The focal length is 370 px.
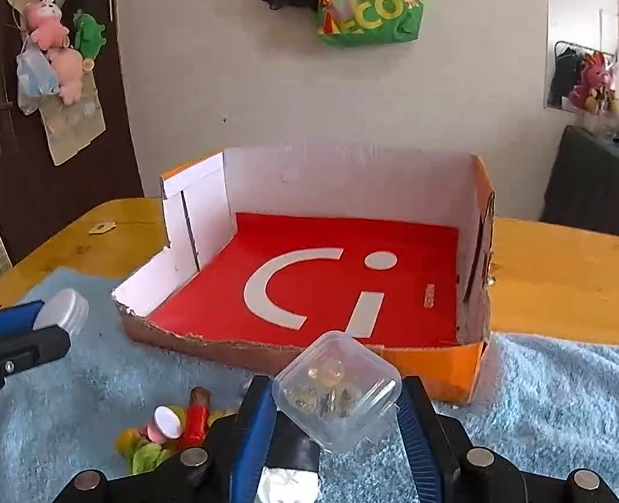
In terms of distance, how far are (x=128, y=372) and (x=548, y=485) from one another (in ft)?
0.93

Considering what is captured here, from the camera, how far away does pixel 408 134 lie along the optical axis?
4.158 feet

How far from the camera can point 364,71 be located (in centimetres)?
119.7

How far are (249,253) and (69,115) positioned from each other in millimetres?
1305

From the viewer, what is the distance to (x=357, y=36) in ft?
3.41

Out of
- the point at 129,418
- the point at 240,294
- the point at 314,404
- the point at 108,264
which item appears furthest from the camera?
the point at 108,264

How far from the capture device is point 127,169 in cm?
160.8

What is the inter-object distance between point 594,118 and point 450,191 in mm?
1091

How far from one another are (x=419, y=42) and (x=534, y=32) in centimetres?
41.7

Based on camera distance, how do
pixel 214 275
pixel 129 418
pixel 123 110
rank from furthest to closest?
pixel 123 110 → pixel 214 275 → pixel 129 418

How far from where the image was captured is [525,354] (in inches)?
9.07

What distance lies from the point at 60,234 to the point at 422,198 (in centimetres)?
60.8

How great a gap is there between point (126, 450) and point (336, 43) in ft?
4.08

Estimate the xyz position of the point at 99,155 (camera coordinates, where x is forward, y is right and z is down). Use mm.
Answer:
(1411, -930, -445)

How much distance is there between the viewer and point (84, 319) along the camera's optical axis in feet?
0.58

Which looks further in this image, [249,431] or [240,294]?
[240,294]

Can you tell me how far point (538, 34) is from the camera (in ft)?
3.05

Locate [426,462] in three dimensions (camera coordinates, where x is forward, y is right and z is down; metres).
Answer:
(0.072, 0.027, 0.048)

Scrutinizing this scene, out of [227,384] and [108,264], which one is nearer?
[227,384]

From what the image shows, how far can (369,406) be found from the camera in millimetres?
105

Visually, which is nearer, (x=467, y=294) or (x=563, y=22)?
(x=467, y=294)

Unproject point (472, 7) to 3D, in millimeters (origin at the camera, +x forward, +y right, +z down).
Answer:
(960, 526, -851)

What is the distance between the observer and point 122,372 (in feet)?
0.83
